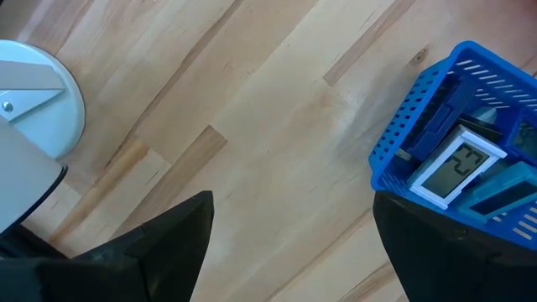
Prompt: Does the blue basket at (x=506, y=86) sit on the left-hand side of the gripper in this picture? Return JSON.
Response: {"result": false}

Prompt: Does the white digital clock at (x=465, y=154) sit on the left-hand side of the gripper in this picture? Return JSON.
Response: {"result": false}

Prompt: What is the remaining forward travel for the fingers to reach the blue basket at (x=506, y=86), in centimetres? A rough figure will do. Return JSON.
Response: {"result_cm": 10}

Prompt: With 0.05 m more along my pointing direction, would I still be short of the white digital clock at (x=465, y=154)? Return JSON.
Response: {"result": true}

